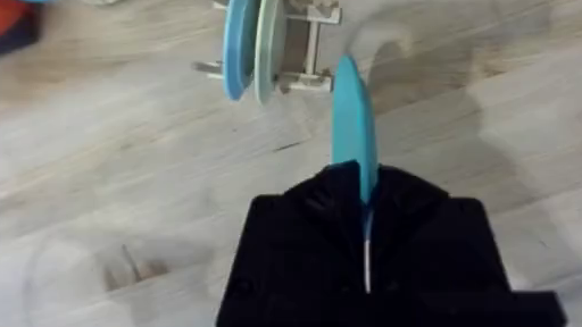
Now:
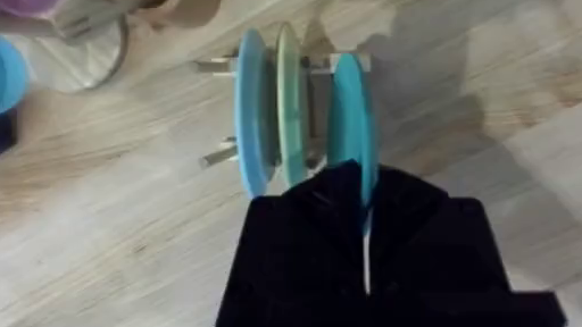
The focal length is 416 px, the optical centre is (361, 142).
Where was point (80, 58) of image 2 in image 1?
out of view
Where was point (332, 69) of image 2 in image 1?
[308, 17]
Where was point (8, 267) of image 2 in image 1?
[10, 146]
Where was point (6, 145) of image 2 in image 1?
[28, 42]
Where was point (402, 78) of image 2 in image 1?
[364, 35]
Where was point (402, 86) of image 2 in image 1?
[363, 41]
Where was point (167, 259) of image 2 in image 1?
[149, 157]
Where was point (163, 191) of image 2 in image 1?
[155, 99]
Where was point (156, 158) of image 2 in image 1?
[154, 70]
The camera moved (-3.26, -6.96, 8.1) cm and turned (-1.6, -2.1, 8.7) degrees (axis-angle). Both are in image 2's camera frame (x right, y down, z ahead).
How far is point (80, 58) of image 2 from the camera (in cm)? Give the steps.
Same point in image 1: out of view, so can't triangulate
Depth ≈ 34.9 cm
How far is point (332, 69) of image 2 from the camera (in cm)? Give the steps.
Same point in image 1: (308, 17)
Lens distortion: small
With the camera's turn undone = (308, 17) rotated by (1.6, 2.1, -8.7) degrees = (304, 13)
Disparity in y = 13 - 69 = -56 px
Pixels from centre = 13 - 142 = -129 px
Depth = (focal length · move down - pixels from centre · move ahead) / disparity = (416 · (-6.96) - (-129) · 8.1) / (-56) = (-2895.36 - (-1044.9)) / (-56) = -1850.46 / (-56) = 33.0 cm
